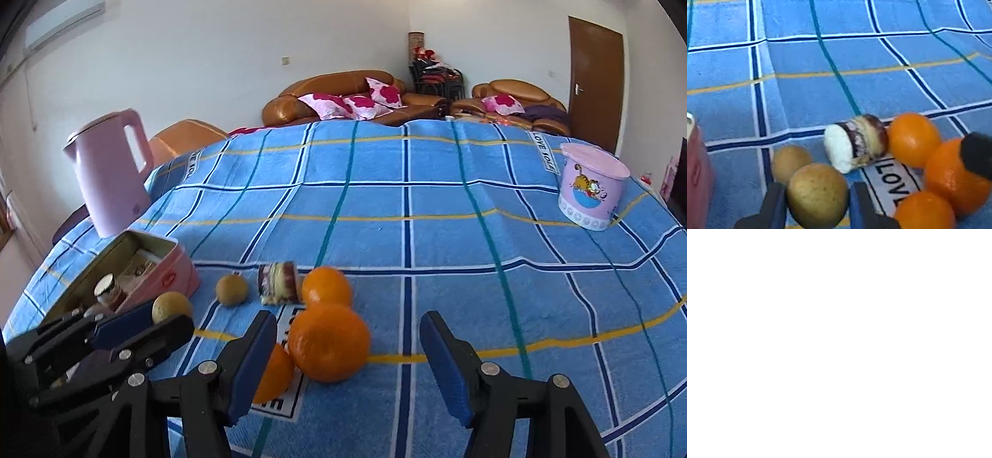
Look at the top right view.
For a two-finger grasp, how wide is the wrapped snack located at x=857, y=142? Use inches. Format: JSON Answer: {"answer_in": 1.6}
